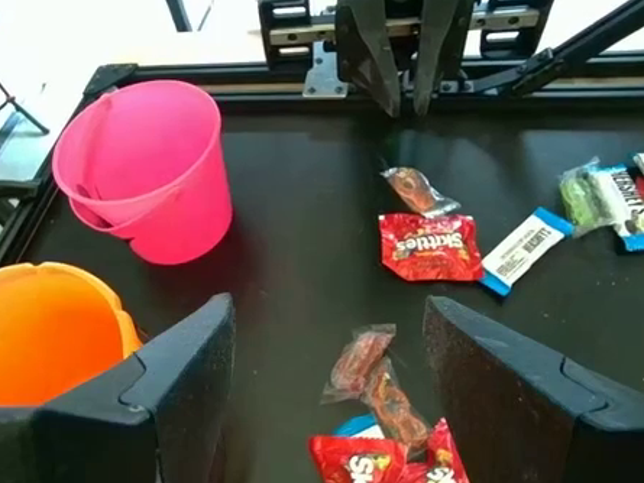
width (the red candy at [430, 250]): 7.8 centimeters
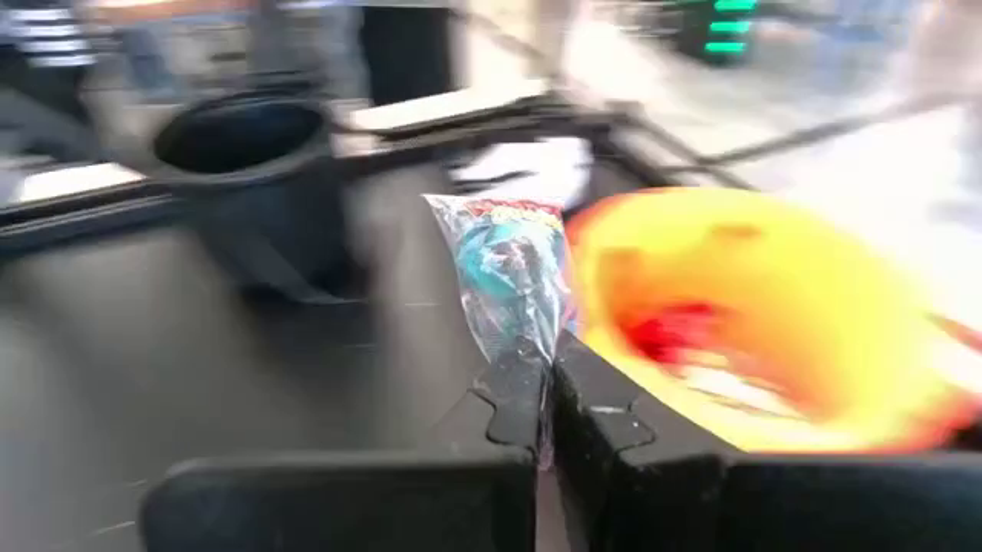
width (the black bucket at [243, 155]): 11.3 centimeters
